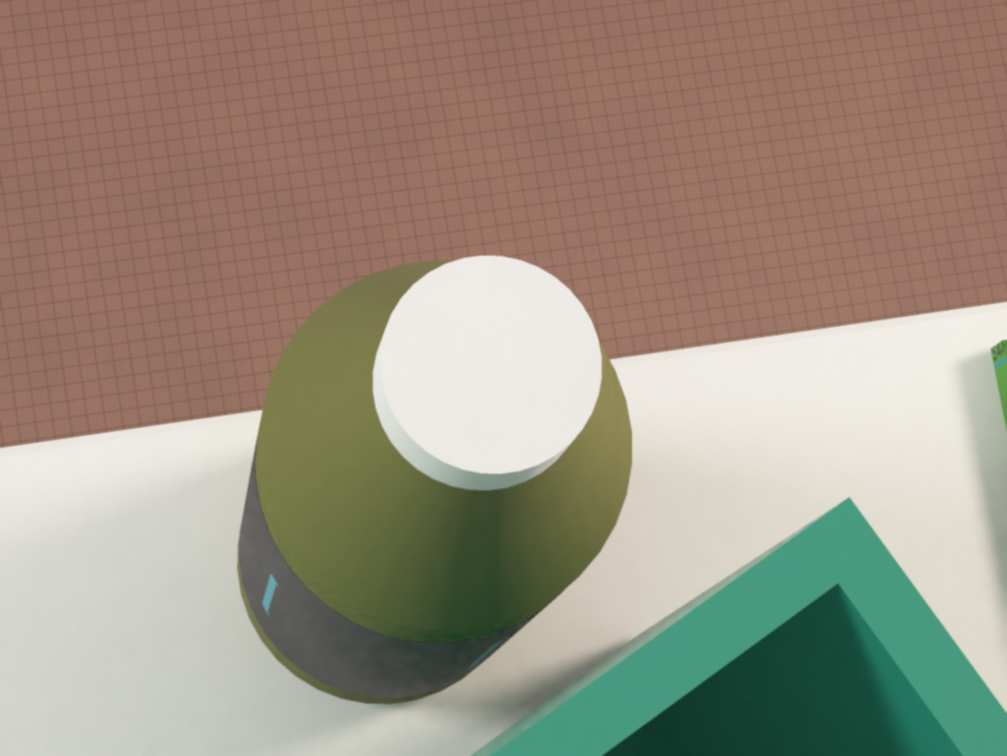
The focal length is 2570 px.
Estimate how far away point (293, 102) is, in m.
1.289
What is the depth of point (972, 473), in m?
0.542
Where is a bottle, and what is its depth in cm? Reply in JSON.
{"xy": [429, 474], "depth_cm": 35.3}
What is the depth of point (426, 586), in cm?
38.3
